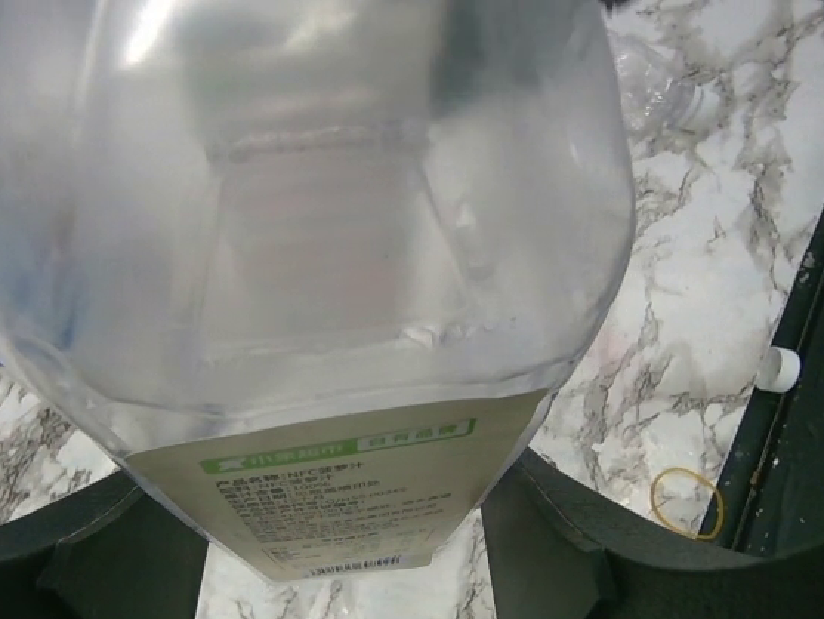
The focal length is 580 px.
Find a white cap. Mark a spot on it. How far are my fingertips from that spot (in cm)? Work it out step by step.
Where the fingertips would meet: at (348, 436), depth ≈ 14.9 cm
White cap: at (778, 370), depth ≈ 37.7 cm
Forward = object depth - fingertip depth = 37.7 - 14.9 = 22.8 cm
Right of the fingertips ≈ 27.3 cm
Down from the fingertips ≈ -1.3 cm
Distance = sqrt(forward^2 + right^2 + down^2) = sqrt(22.8^2 + 27.3^2 + (-1.3)^2) = 35.6 cm
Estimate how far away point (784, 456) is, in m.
0.362
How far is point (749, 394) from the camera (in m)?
0.381
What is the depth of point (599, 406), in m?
0.383
